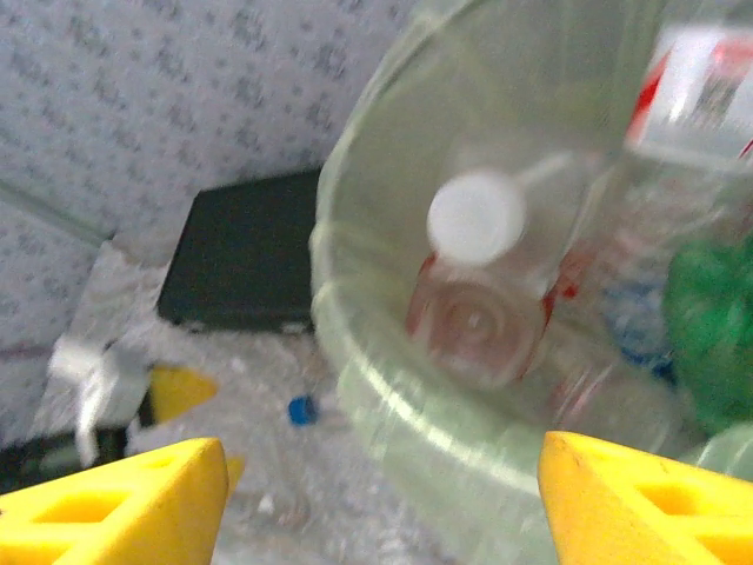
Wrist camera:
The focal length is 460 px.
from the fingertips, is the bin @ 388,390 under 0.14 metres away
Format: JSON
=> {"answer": true}
